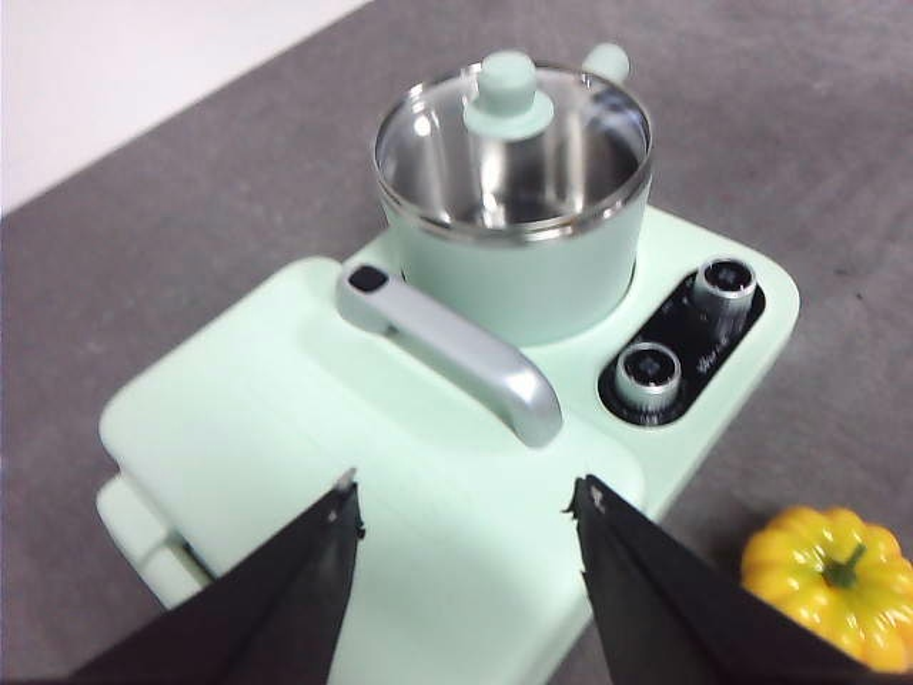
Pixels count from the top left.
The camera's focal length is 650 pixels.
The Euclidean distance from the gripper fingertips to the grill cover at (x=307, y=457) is 8 inches.
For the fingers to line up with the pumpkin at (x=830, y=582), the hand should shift 6 inches to the right.
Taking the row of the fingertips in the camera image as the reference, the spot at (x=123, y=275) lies above it.
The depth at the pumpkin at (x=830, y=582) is 12 inches.
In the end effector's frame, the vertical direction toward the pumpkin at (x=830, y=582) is down.
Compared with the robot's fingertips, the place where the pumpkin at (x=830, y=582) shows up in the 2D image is lower.
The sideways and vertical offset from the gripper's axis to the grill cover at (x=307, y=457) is 3 inches to the left and 4 inches down.
